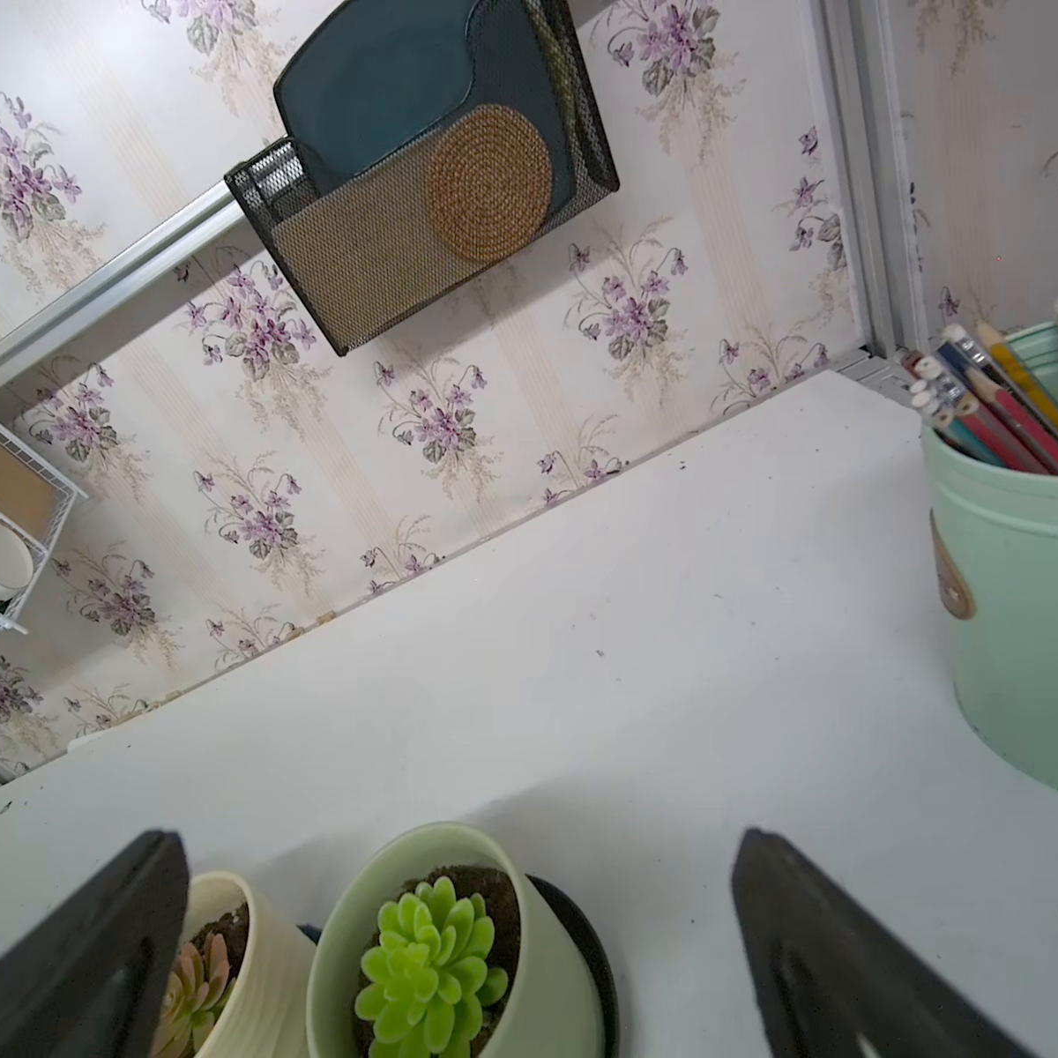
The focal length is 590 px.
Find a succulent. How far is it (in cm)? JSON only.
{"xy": [433, 986], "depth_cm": 22.4}
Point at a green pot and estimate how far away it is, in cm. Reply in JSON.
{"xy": [550, 1016], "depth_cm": 22.0}
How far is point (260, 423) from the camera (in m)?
0.638
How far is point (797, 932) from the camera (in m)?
0.076
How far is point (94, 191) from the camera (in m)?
0.538
